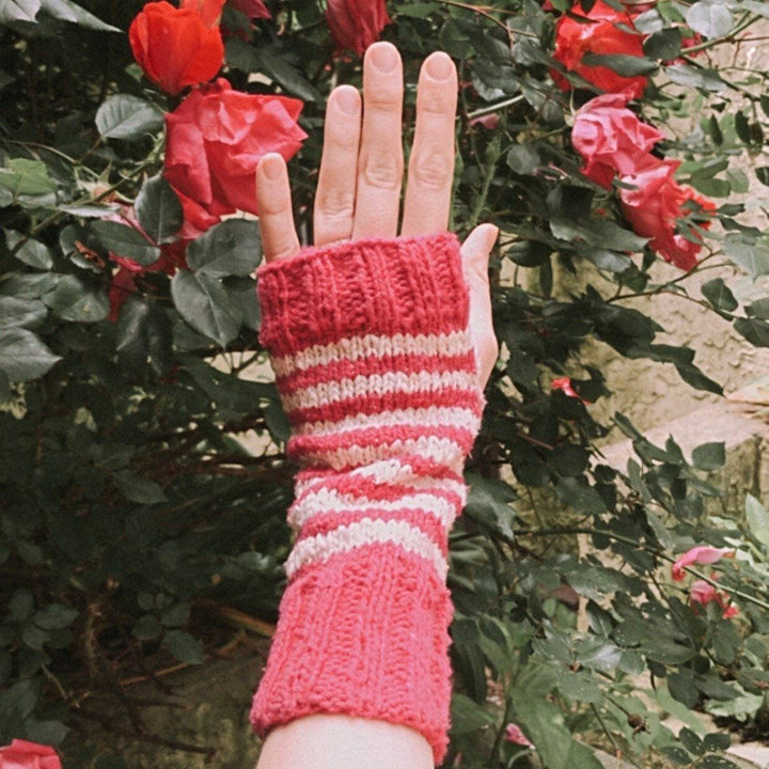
How much distance separates the camera from the pink and white striped glove at (371,477), in cm? No need to be exact. Digits only.

52

what is distance of the point at (67,535) to the camera
(Unit: cm) No need to be exact. Digits only.

71

Compare the point at (366,616) with the point at (332,210): which one is closer to the camera?

point at (366,616)

Based on this photo, what's the distance between the point at (67,535) and the pink and white striped glove at (371,477), in cm? No need to be exact. Digits only.

26

How far is it from the point at (461,342) over to the point at (332,210), in cm? No need to be exact. Digits only.

8

